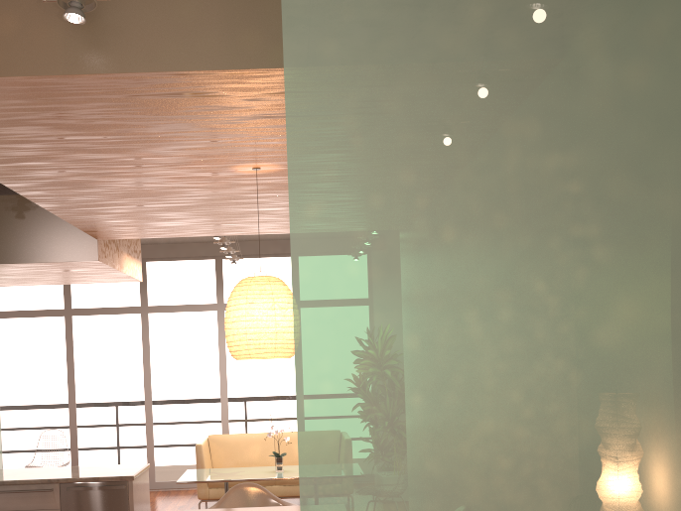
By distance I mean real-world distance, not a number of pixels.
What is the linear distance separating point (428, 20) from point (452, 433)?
0.97m

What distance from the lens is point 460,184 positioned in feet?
6.96

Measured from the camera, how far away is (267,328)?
14.9 ft

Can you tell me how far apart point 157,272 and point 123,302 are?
0.60 m

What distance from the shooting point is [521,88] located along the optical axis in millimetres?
2152

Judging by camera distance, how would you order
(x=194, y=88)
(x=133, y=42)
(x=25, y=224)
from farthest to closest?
1. (x=25, y=224)
2. (x=194, y=88)
3. (x=133, y=42)

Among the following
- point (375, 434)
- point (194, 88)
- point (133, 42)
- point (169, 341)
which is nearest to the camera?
point (375, 434)

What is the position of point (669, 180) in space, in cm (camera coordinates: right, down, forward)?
(77, -17, 215)

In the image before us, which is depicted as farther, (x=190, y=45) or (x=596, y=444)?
(x=190, y=45)

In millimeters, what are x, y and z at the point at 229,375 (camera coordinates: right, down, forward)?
(-1487, 1604, 11624)

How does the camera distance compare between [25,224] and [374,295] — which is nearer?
[374,295]

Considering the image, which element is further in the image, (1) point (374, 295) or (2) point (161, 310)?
(2) point (161, 310)

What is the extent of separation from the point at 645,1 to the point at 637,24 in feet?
0.18

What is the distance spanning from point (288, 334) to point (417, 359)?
2585 millimetres

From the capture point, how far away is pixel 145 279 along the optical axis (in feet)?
38.4

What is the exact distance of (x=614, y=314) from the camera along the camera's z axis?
2.10 m

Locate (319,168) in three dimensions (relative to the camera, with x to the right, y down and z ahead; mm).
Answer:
(-51, -202, 2105)

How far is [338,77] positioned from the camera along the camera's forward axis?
2.13 meters

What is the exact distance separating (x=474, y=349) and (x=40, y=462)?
1055 centimetres

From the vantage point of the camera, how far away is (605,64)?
2.17m

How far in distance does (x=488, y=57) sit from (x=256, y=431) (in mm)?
9919

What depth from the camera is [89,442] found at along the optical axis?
1141cm

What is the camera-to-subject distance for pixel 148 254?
1170cm
